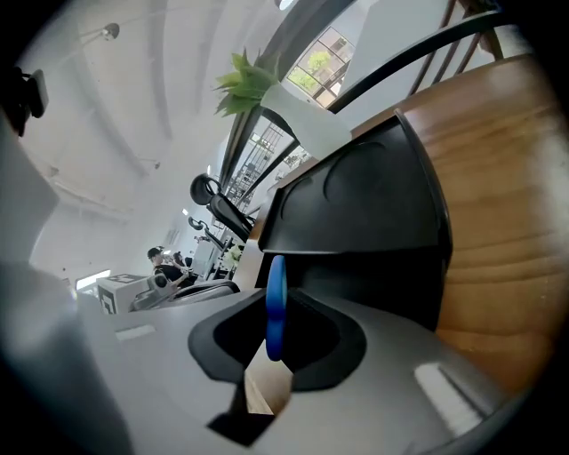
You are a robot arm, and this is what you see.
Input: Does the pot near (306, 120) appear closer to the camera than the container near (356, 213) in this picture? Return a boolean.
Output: False
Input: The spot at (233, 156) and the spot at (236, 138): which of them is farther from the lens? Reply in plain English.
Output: Out of the spot at (233, 156) and the spot at (236, 138), the one further from the camera is the spot at (233, 156).
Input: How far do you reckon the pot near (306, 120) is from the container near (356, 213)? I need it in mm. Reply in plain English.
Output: The estimated distance from the container near (356, 213) to the pot near (306, 120) is 221 mm.
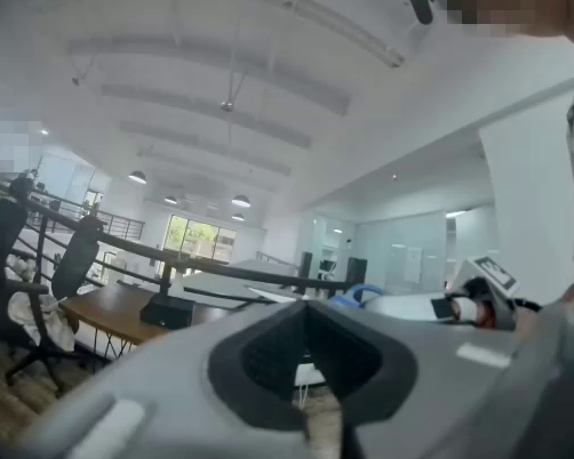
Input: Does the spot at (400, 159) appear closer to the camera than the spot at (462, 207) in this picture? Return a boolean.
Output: True
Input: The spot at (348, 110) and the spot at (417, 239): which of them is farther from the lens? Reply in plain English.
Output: Out of the spot at (348, 110) and the spot at (417, 239), the one further from the camera is the spot at (417, 239).
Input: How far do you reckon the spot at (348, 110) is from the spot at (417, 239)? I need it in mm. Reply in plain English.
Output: The estimated distance from the spot at (417, 239) to the spot at (348, 110) is 2804 mm.
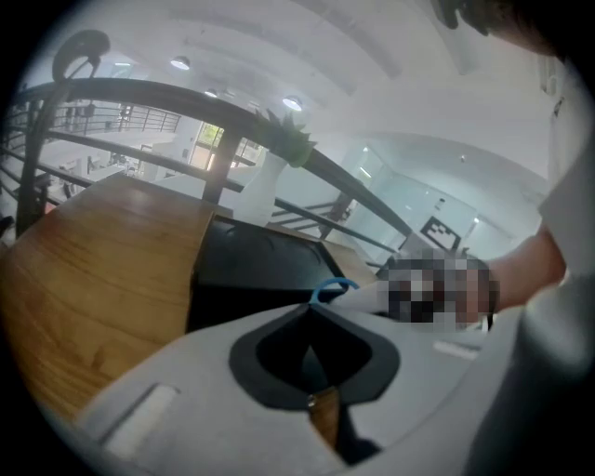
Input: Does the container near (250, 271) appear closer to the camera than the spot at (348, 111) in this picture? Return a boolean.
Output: True
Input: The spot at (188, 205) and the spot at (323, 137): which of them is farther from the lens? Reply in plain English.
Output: Out of the spot at (188, 205) and the spot at (323, 137), the one further from the camera is the spot at (323, 137).
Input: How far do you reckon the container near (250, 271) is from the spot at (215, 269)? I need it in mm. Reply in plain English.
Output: The estimated distance from the spot at (215, 269) to the container near (250, 271) is 45 mm.
